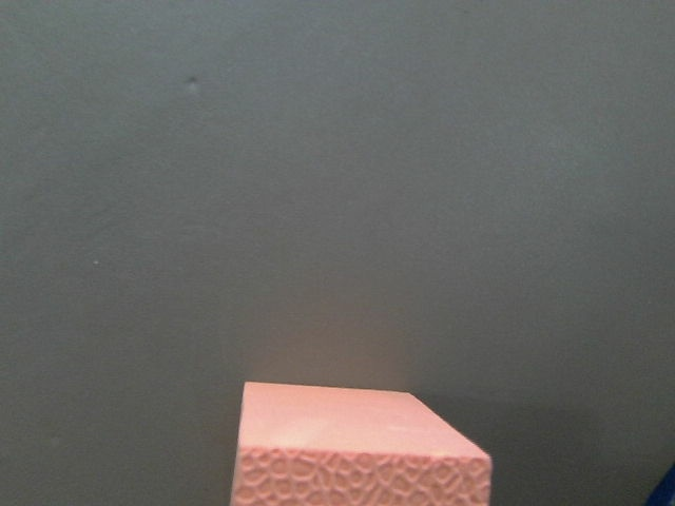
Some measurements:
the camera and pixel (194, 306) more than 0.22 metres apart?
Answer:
no
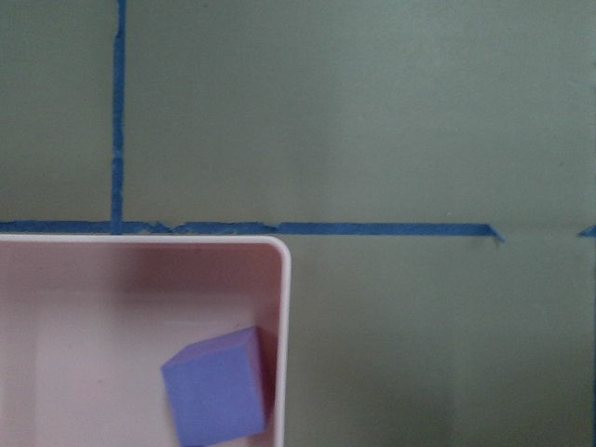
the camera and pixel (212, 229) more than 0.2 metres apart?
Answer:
yes
